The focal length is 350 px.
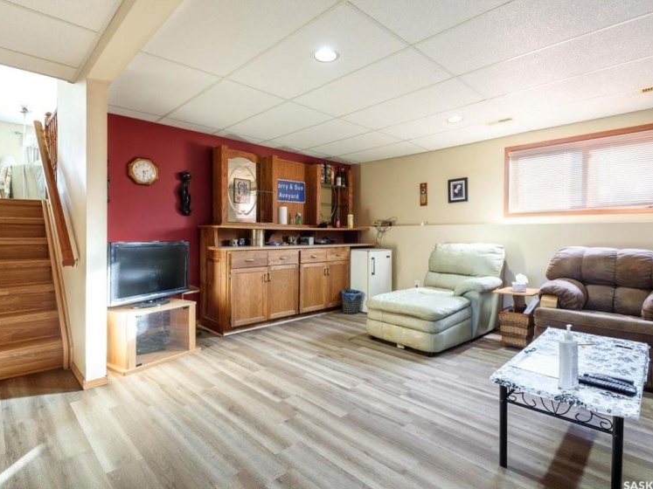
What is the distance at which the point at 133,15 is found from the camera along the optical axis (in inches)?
72.4

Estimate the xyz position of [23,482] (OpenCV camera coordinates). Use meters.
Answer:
(-1.43, 1.12, 1.64)

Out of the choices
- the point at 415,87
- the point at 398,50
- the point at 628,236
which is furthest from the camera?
the point at 628,236

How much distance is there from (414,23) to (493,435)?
2.45 metres

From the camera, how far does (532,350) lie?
223 centimetres

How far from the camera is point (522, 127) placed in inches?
160

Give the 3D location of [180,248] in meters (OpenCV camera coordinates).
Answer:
(-1.51, 0.04, 3.60)

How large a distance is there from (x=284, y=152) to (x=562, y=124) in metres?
3.55

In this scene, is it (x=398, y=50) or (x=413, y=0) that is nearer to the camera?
(x=413, y=0)

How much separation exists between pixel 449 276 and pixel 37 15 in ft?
14.2

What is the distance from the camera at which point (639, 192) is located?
11.7 ft

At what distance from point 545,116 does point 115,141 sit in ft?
14.9

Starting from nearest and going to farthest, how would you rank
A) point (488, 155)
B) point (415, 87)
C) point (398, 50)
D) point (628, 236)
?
point (398, 50), point (415, 87), point (628, 236), point (488, 155)

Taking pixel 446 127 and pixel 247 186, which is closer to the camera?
pixel 446 127

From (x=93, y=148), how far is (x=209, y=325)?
240cm

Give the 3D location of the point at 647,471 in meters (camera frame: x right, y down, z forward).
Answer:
(1.58, 1.12, 1.73)

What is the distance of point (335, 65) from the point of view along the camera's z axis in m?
2.56

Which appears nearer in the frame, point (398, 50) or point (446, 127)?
point (398, 50)

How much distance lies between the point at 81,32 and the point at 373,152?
382 cm

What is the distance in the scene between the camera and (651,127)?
11.3 ft

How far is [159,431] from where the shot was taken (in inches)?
81.9

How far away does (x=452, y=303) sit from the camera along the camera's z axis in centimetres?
354

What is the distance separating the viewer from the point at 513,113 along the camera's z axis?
3595 millimetres
